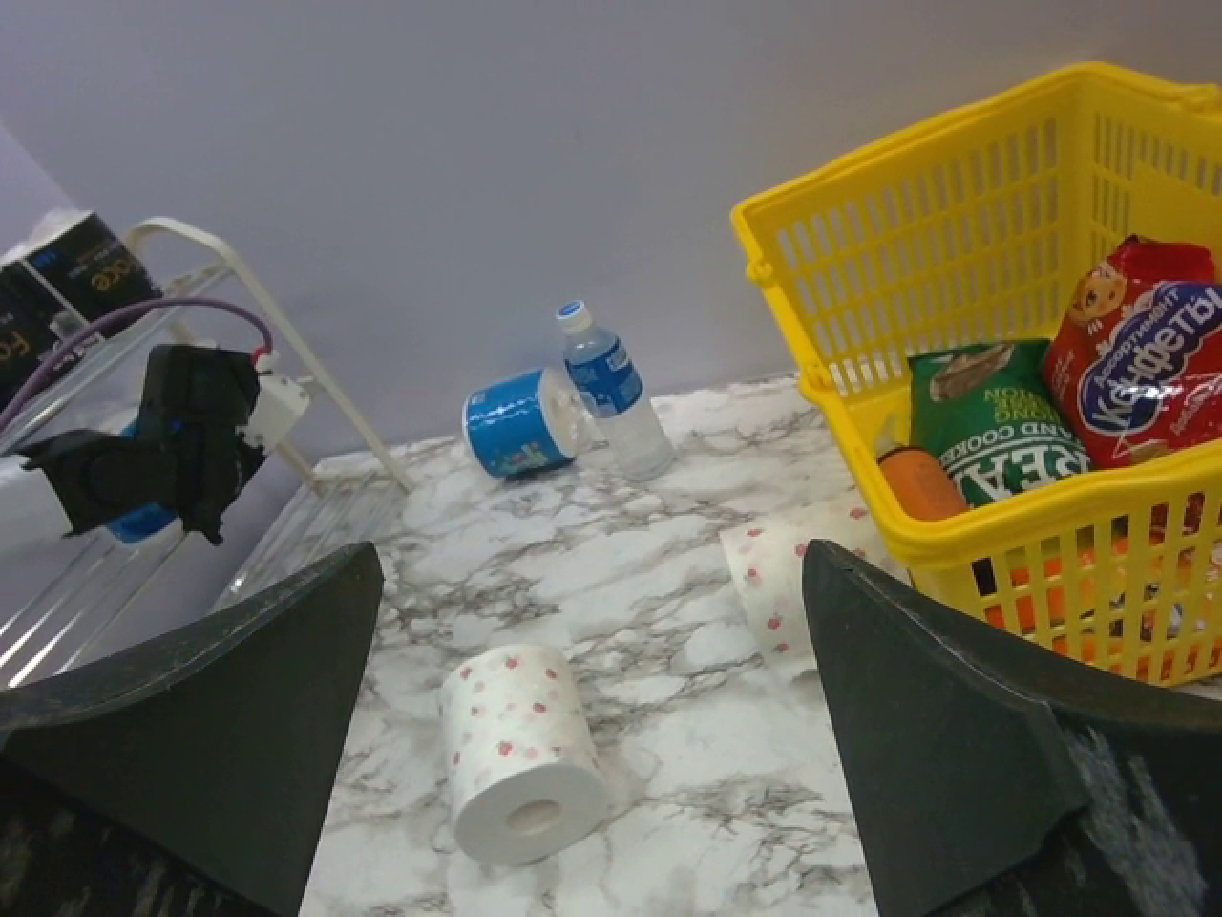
Q1. Based on the photo, is the white red-dotted paper towel roll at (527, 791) too wide to grip with fingers that open to 20cm? Yes or no?
A1. no

Q2. From the camera's view, does the white red-dotted paper towel roll sit to the right or to the left of the green packet?
A2. left

Q3. Which vertical direction in the image is the green packet from the white red-dotted paper towel roll? Answer up or down.
A3. up

